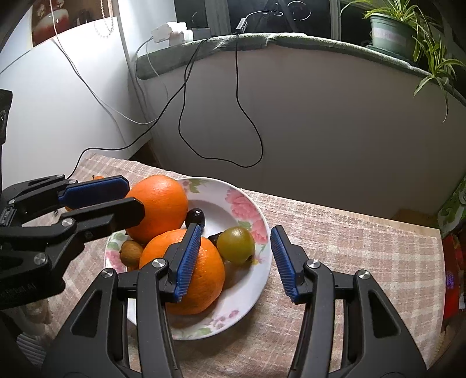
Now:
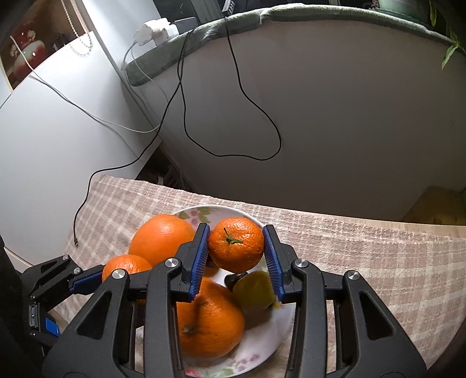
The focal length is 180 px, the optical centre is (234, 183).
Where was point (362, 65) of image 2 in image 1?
[345, 92]
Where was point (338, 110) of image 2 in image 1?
[319, 129]
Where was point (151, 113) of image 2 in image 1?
[148, 108]
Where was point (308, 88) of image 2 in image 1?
[295, 107]
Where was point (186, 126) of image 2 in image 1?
[179, 125]
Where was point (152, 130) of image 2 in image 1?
[146, 123]
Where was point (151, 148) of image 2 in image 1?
[140, 142]
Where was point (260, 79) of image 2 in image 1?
[255, 93]
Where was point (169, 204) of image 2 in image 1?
hidden
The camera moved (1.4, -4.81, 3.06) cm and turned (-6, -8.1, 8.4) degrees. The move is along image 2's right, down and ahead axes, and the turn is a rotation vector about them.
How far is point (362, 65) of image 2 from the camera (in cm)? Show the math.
Match in image 1: (345, 92)
Lens distortion: too large to triangulate
Estimated depth: about 20.9 cm
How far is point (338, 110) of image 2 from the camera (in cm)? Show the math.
Match in image 1: (319, 129)
Lens distortion: too large to triangulate
Estimated depth: about 31.2 cm
